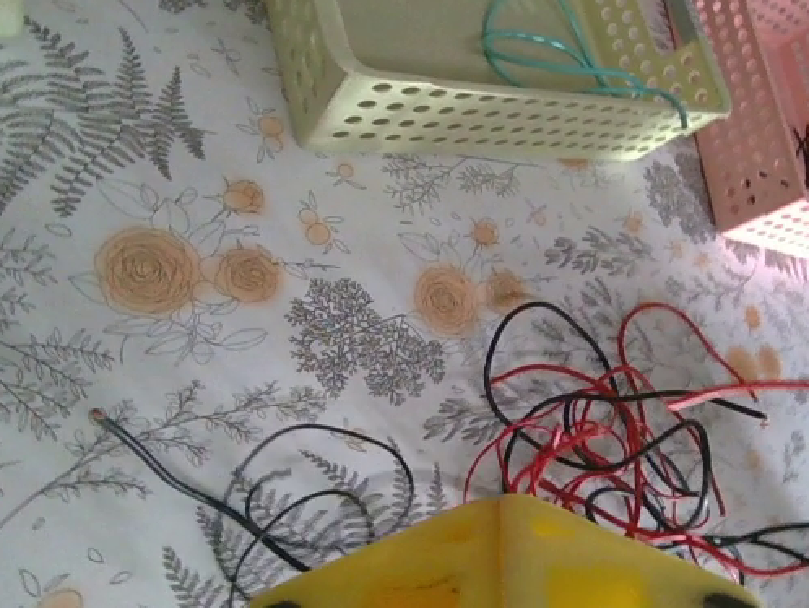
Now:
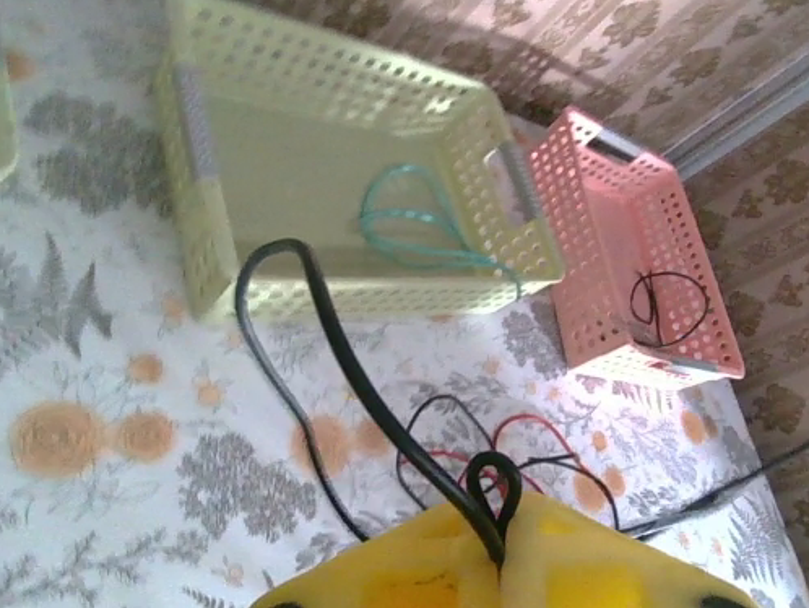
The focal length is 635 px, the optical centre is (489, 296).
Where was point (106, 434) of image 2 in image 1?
[204, 270]
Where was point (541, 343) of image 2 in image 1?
[688, 202]
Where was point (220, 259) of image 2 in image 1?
[328, 46]
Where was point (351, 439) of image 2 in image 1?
[481, 294]
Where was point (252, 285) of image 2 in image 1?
[367, 88]
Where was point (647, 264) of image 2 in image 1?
[804, 118]
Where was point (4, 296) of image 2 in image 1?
[77, 100]
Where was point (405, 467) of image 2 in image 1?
[541, 332]
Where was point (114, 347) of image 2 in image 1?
[208, 169]
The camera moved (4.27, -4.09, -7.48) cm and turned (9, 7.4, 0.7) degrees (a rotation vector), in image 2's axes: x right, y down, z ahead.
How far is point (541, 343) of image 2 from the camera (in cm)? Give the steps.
Same point in image 1: (688, 202)
Lens distortion: small
Without the rotation = (688, 202) rotated by (-9, -7.4, -0.7) degrees = (599, 302)
Disparity in x = 599 - 541 = 58 px
Pixels from centre = 599 - 489 = 110 px
Depth = (focal length * move right - pixels from centre * move ahead) / disparity = (635 * 4.27 - 110 * (-7.48)) / 58 = (2711.45 - (-822.8)) / 58 = 3534.25 / 58 = 60.9 cm
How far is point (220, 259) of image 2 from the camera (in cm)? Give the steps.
Same point in image 1: (328, 46)
Lens distortion: small
Without the rotation = (328, 46) rotated by (-9, -7.4, -0.7) degrees = (245, 150)
Disparity in y = 150 - 259 = -109 px
Pixels from centre = 150 - 296 = -146 px
Depth = (focal length * move down - pixels from centre * move ahead) / disparity = (635 * (-4.09) - (-146) * (-7.48)) / (-109) = (-2597.15 - 1092.08) / (-109) = -3689.23 / (-109) = 33.8 cm
